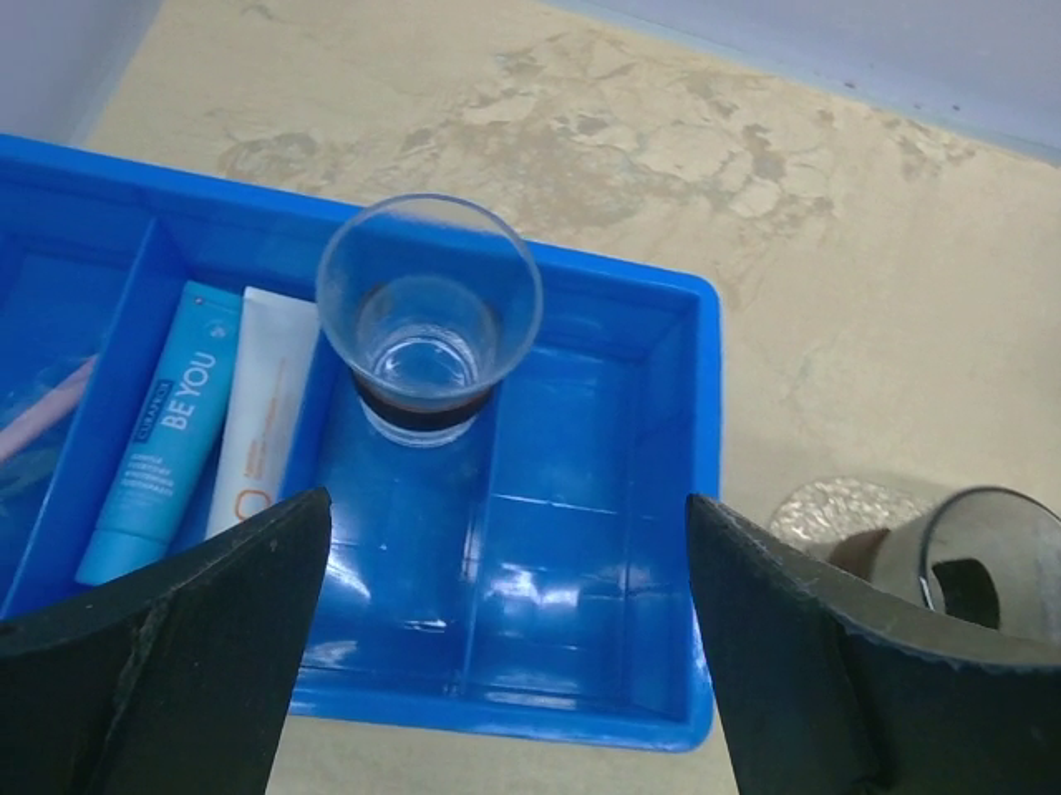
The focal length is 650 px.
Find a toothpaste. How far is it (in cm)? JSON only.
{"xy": [158, 441], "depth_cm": 28.0}
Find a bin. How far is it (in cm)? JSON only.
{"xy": [581, 414], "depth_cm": 35.2}
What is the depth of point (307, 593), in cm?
13.2
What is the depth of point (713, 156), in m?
0.435
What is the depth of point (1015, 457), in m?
0.403
